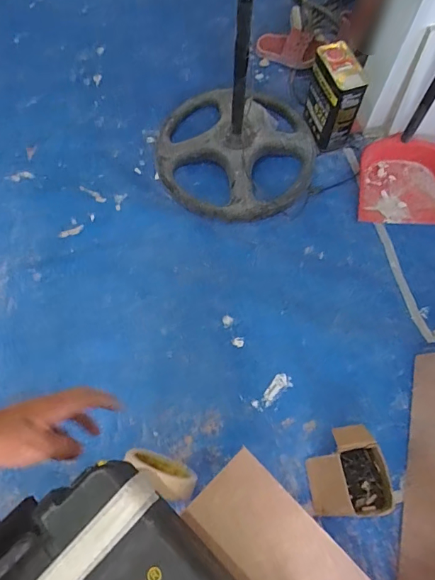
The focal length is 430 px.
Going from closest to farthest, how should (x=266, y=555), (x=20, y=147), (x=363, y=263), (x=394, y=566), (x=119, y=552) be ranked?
(x=119, y=552) < (x=266, y=555) < (x=394, y=566) < (x=363, y=263) < (x=20, y=147)

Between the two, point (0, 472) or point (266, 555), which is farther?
point (0, 472)

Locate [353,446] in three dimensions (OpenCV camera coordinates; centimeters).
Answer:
(29.7, 34.1, 94.7)

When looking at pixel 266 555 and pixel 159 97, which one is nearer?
pixel 266 555

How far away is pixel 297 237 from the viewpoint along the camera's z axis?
117.8 cm

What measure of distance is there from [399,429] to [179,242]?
2.343 ft

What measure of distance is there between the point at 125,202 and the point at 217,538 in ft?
3.130

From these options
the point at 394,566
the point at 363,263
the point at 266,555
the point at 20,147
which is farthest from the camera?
the point at 20,147

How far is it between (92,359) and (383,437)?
0.722m

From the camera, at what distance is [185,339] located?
1.101m

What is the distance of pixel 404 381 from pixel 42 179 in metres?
1.129

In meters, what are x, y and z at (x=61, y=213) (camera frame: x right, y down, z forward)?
(-0.442, -0.217, 1.231)

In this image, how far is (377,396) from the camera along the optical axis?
103.3cm

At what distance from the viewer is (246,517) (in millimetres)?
475

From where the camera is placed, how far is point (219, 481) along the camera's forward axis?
19.28 inches

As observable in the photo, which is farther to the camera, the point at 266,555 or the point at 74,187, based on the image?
the point at 74,187

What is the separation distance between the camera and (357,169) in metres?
1.245

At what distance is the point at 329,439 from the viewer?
0.997m

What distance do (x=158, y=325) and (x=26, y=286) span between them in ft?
1.207

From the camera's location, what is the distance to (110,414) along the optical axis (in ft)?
3.416

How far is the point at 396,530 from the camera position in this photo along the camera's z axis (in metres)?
0.936

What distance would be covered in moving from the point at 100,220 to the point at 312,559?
99.7 centimetres

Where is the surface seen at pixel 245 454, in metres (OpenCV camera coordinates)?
(0.033, 0.191, 0.504)
